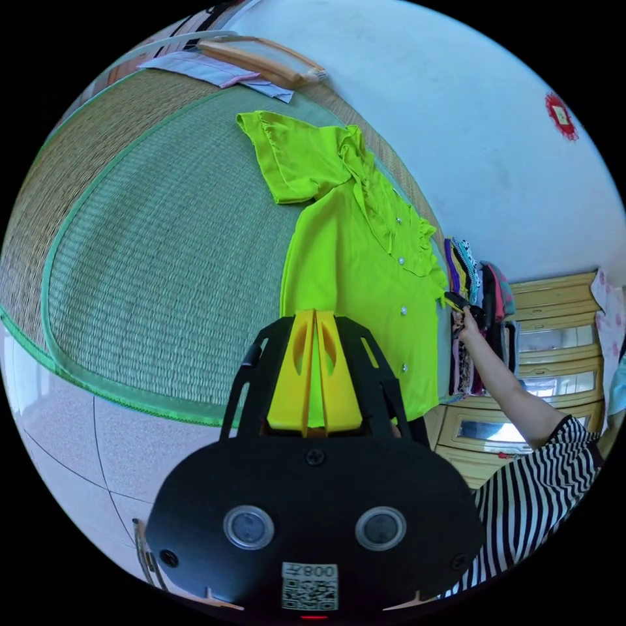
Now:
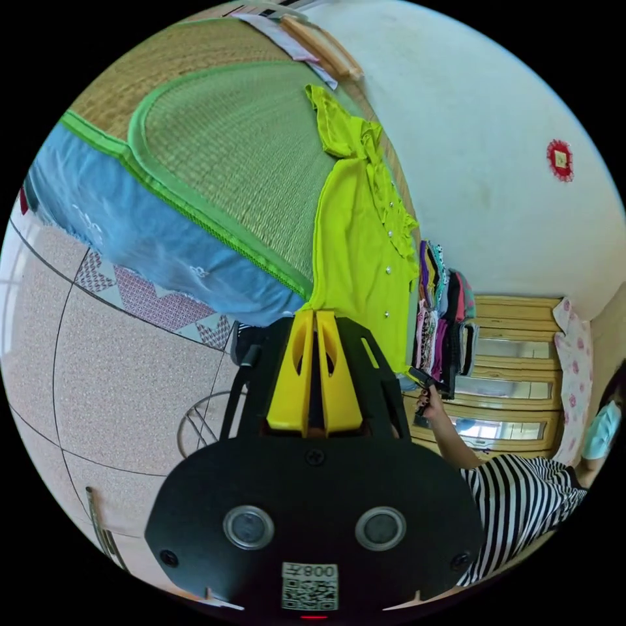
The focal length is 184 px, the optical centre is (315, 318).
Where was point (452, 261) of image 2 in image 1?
[482, 253]
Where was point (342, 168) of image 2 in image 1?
[305, 219]
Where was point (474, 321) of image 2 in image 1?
[514, 317]
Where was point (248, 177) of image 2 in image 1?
[161, 325]
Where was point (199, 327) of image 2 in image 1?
hidden
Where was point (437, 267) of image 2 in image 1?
[467, 267]
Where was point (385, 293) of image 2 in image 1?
[402, 343]
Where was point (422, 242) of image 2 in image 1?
[446, 241]
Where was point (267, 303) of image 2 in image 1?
hidden
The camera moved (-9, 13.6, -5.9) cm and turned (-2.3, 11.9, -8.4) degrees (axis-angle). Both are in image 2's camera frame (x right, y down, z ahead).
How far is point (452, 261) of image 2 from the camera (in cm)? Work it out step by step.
Same point in image 1: (482, 253)
Lens distortion: too large to triangulate
Depth: about 130.7 cm
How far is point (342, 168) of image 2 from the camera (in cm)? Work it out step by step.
Same point in image 1: (305, 219)
Lens distortion: too large to triangulate
Depth: about 28.0 cm
